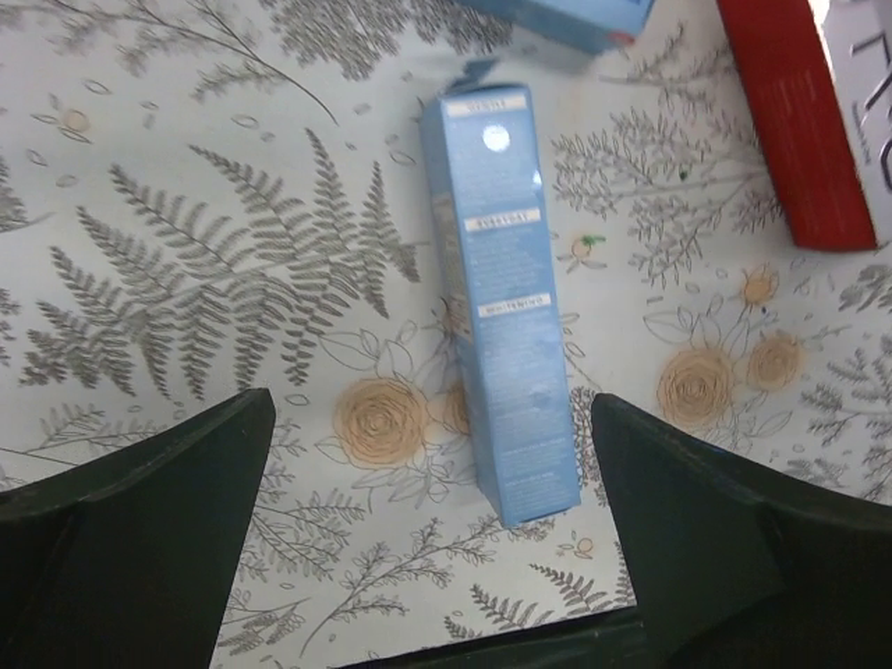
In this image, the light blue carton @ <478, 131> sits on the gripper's right.
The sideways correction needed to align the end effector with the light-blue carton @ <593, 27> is 2.1 inches right.
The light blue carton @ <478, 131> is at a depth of 7.1 inches.
